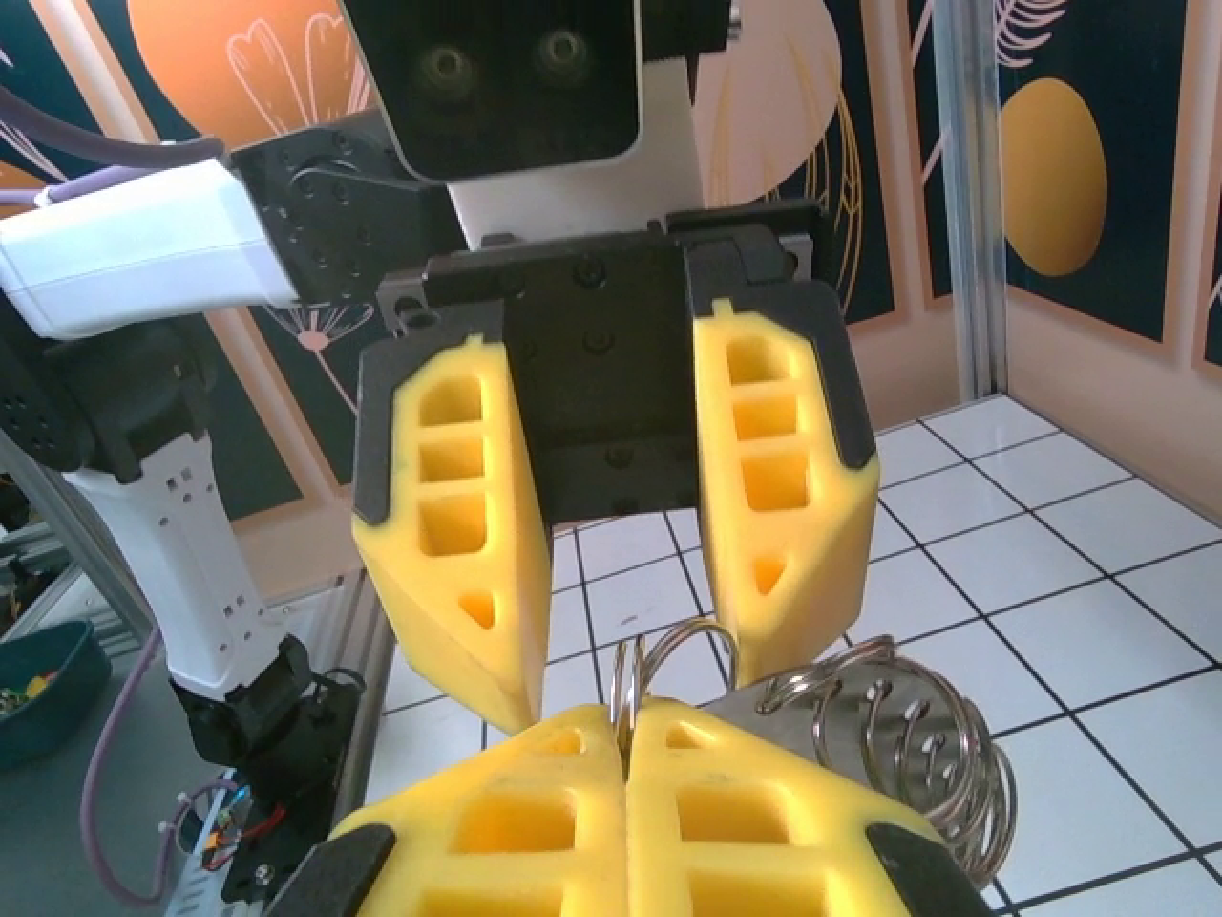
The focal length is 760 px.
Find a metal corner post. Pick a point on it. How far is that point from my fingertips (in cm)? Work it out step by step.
Where the fingertips would meet: at (627, 744), depth ≈ 9.3 cm
Metal corner post: at (965, 56), depth ≈ 71.4 cm
Forward = object depth - fingertip depth = 71.4 - 9.3 = 62.1 cm
Right of the fingertips ≈ 33.7 cm
Down from the fingertips ≈ -42.6 cm
Straight-line distance = sqrt(forward^2 + right^2 + down^2) = sqrt(62.1^2 + 33.7^2 + (-42.6)^2) = 82.5 cm
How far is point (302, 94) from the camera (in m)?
0.68
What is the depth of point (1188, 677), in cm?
48.0
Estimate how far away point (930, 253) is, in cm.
81.8
